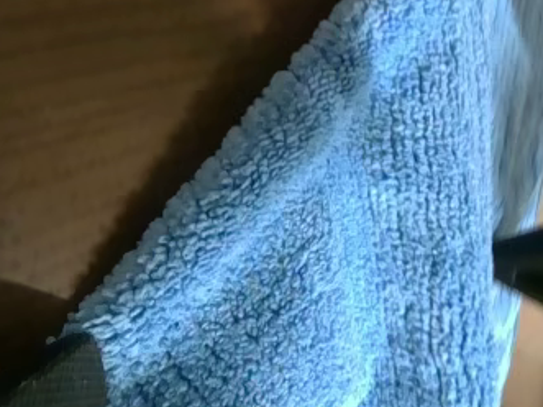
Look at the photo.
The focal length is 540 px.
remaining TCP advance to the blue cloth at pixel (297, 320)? 0.034 m
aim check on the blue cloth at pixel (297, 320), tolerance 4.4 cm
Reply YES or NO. YES
